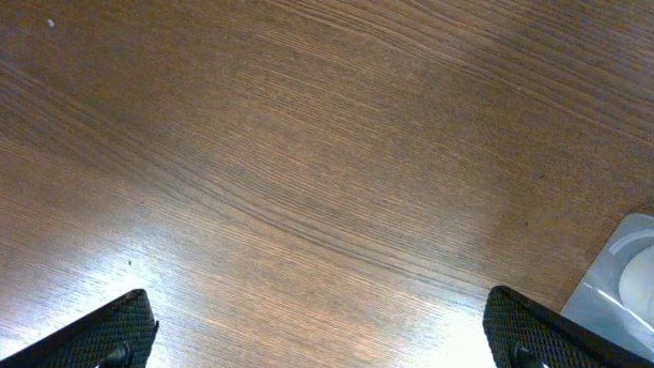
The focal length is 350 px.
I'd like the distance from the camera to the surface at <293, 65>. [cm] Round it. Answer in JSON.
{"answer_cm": 26}
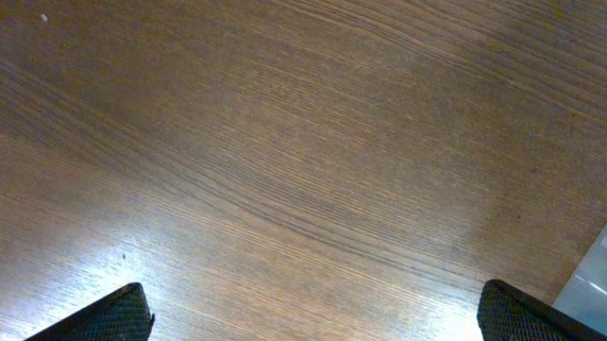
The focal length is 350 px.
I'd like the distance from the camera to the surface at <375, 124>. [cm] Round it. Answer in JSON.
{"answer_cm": 26}
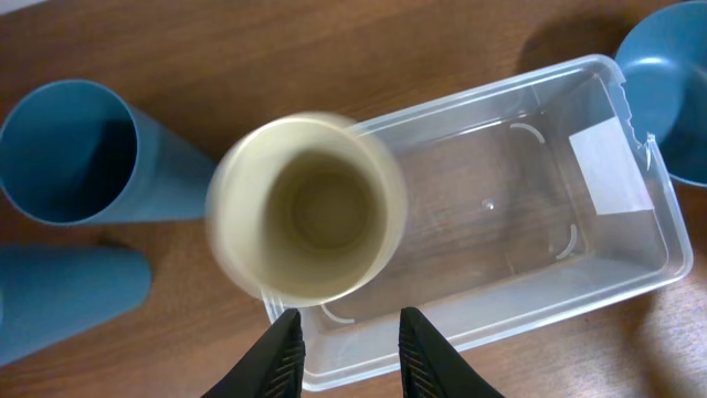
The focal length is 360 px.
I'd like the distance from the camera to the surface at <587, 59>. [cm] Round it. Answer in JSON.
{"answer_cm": 28}
